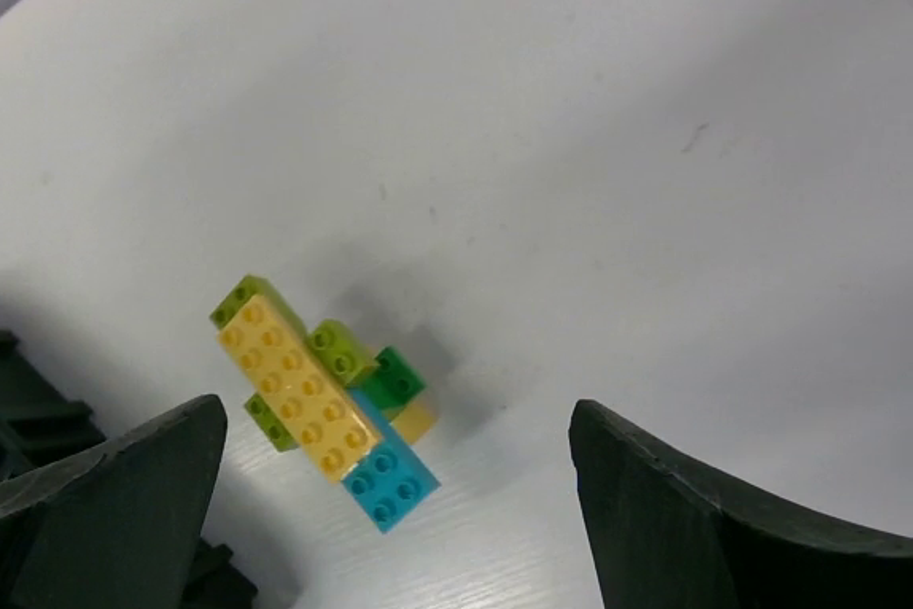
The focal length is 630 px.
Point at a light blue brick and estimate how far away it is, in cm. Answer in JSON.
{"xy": [392, 479], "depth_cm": 29.2}
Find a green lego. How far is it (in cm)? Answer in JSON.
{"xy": [334, 344], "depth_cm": 30.6}
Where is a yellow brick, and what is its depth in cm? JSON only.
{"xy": [303, 395], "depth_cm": 29.6}
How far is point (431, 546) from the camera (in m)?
0.37
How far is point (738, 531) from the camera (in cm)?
7.4
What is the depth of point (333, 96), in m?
0.41
